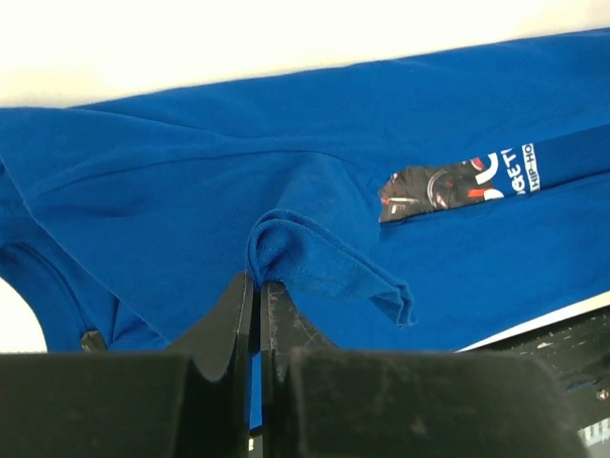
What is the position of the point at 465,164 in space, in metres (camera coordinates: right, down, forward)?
(0.130, -0.053, 0.372)

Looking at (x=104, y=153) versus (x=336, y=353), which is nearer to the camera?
(x=336, y=353)

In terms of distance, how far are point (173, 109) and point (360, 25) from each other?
15.5cm

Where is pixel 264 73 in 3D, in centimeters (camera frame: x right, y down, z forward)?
(-2.9, -10.9, 30.2)

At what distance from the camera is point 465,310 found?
0.383 metres

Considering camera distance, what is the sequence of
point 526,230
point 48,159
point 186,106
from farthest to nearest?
point 526,230, point 186,106, point 48,159

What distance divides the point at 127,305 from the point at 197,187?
0.273 ft

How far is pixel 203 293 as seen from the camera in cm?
26.0

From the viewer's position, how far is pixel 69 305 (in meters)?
0.263

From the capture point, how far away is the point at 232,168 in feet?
0.903

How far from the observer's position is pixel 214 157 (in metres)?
0.271

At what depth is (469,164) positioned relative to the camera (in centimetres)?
37.3

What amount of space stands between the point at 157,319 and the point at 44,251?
0.273ft

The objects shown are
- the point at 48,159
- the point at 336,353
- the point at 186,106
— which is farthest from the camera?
the point at 186,106

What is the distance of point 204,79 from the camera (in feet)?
0.941

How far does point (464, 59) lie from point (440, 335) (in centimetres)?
22.2

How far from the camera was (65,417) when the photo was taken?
0.029 metres

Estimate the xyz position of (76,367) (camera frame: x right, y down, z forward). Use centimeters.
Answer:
(-1.8, 1.1, 3.2)

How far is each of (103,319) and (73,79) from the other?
15.3cm

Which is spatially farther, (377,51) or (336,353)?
(377,51)

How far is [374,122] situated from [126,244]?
0.618ft

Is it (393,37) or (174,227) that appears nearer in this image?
(174,227)

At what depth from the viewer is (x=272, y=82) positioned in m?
0.294
